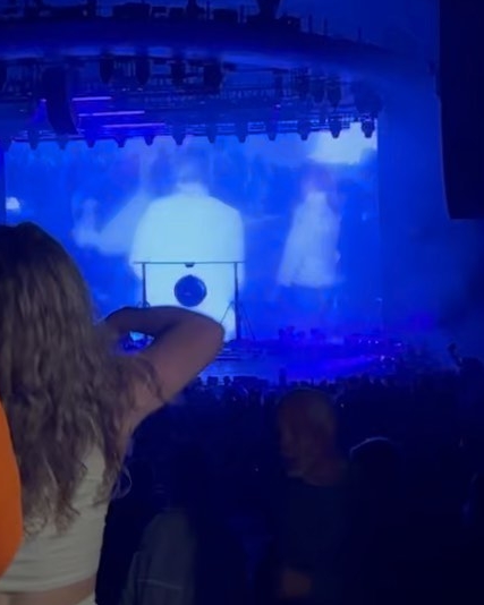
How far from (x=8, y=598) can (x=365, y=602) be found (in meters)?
1.36

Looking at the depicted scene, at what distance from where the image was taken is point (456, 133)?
4773 mm

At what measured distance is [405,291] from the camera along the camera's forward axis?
1453cm

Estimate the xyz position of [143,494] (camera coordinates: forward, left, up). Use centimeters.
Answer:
(348, 32, -62)

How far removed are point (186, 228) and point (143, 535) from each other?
1273 centimetres

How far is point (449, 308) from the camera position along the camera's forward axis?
13.3m

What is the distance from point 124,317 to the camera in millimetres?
2114

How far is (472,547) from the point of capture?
284cm

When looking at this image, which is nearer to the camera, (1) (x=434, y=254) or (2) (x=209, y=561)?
(2) (x=209, y=561)

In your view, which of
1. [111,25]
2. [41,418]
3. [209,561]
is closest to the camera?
[41,418]

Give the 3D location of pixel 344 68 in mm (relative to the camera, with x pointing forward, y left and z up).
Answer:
(9972, -944, 2169)

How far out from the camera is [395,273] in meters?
14.8

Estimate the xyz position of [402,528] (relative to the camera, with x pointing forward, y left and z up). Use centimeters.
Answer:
(297, -44, -62)

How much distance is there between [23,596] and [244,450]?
2.78m

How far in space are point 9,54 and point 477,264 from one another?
5956 mm

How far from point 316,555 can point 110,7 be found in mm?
10504

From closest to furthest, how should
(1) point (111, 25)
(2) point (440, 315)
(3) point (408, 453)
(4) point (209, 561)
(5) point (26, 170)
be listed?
(4) point (209, 561), (3) point (408, 453), (1) point (111, 25), (2) point (440, 315), (5) point (26, 170)

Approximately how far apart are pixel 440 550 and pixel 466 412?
3481 millimetres

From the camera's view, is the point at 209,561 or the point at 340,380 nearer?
the point at 209,561

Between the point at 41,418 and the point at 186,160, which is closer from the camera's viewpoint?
the point at 41,418

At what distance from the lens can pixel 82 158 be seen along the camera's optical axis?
16.2 metres

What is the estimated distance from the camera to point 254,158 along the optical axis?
1627 centimetres

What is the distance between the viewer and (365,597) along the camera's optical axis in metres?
2.94
